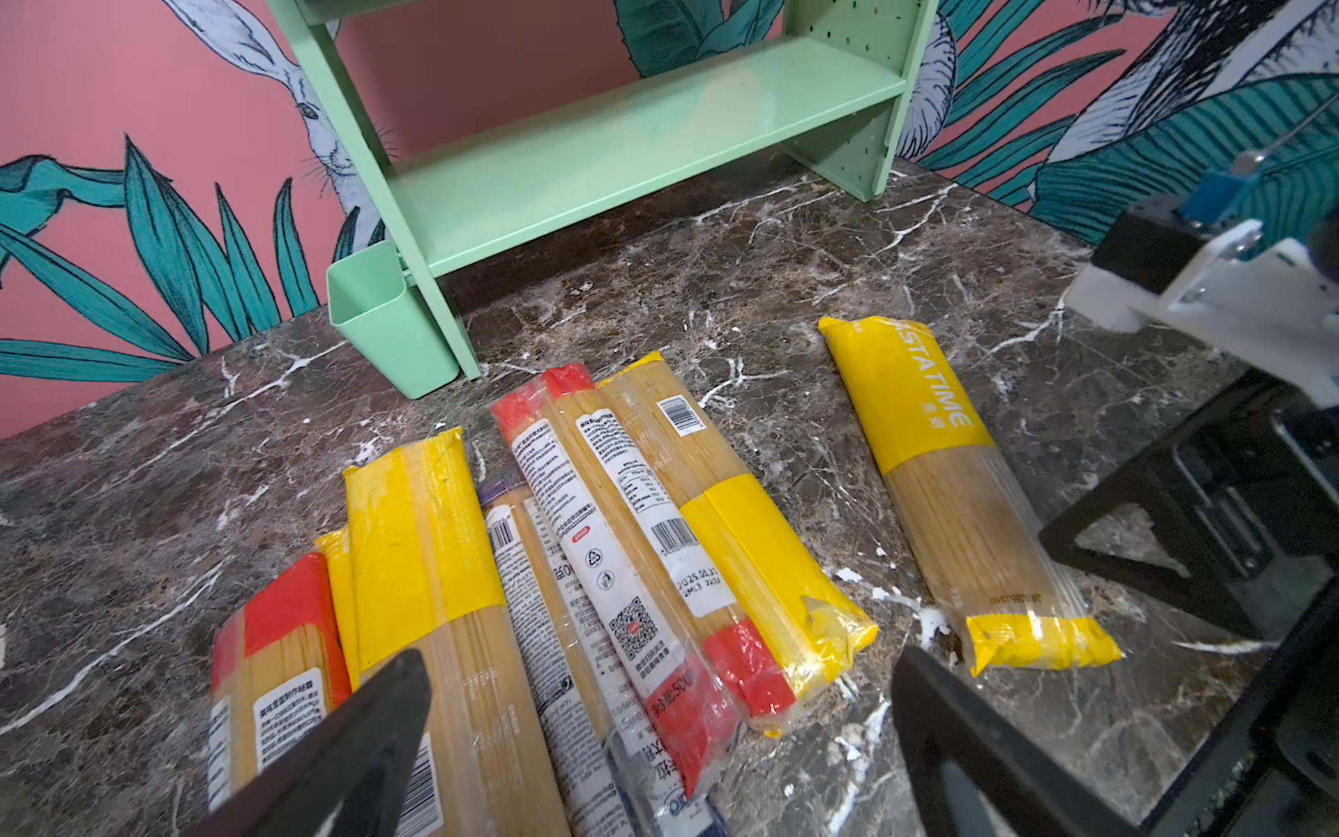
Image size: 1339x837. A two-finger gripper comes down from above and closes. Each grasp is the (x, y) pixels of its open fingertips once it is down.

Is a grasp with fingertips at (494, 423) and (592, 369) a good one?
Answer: No

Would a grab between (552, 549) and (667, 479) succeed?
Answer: Yes

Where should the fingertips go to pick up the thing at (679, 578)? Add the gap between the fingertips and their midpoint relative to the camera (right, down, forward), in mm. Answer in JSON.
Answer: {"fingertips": [[552, 555], [671, 481]], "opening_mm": 90, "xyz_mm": [-28, 70, 315]}

